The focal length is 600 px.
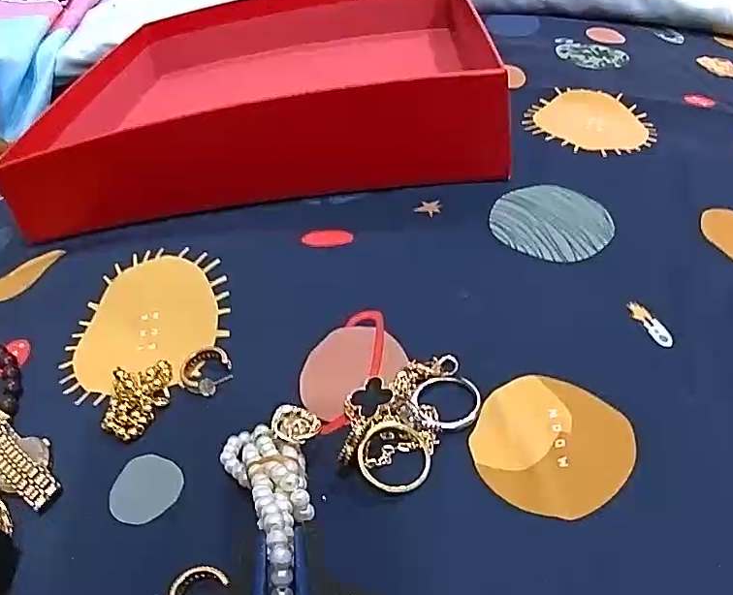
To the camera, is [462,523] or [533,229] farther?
[533,229]

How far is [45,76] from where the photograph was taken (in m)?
0.477

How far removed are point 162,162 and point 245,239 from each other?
0.055 m

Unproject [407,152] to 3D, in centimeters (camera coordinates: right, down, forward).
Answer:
(1.8, -6.0, 24.4)

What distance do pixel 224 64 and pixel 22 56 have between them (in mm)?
207

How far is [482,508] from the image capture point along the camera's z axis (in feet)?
0.478

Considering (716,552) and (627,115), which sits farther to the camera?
(627,115)

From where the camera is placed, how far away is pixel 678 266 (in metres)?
0.203

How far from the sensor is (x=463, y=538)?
14.0 centimetres

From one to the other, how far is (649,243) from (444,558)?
146 mm

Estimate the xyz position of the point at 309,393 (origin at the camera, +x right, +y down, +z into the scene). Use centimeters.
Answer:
(-1.7, 2.9, 18.2)

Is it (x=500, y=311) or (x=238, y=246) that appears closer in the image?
(x=500, y=311)

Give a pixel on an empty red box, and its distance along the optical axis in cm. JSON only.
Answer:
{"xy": [279, 163], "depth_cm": 24.9}

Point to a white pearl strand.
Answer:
(270, 478)

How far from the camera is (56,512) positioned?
15.8 centimetres

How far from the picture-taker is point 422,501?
150 millimetres

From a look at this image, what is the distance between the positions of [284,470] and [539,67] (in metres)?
0.309

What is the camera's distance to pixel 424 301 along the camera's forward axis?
0.204m

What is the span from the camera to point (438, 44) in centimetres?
40.0
